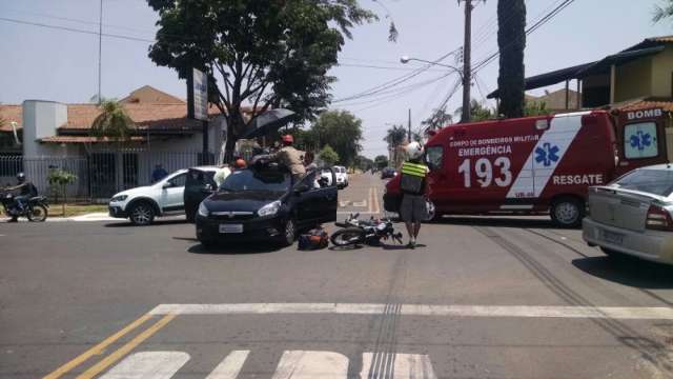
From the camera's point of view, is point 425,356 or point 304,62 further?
point 304,62

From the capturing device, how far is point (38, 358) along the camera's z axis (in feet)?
16.7

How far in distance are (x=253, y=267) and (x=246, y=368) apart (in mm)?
4461

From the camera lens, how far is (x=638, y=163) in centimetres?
1305

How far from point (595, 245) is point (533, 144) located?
5.52m

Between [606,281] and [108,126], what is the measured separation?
21.0 m

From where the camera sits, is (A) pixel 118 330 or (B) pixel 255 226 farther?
(B) pixel 255 226

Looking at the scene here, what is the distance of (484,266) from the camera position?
29.6 feet

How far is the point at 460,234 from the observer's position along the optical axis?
1279cm

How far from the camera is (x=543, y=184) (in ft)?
45.8

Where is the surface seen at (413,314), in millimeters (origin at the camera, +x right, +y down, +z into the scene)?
(811, 1307, 6371)

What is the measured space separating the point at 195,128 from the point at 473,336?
22.8 metres

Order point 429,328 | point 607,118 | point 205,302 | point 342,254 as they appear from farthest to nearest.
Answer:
point 607,118 → point 342,254 → point 205,302 → point 429,328

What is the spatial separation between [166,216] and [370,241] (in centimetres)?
749

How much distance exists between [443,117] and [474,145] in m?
43.8

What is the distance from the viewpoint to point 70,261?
10.1m

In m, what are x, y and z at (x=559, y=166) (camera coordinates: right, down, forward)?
(5.05, -0.51, 13.72)

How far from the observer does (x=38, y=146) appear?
27.1 metres

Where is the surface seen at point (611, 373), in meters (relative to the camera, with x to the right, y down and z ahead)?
(2.11, 1.41, 4.66)

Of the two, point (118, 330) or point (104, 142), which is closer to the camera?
point (118, 330)

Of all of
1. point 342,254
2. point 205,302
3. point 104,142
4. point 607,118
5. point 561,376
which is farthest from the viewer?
point 104,142

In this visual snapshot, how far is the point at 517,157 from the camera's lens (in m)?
14.2

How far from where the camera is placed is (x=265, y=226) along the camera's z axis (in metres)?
10.4
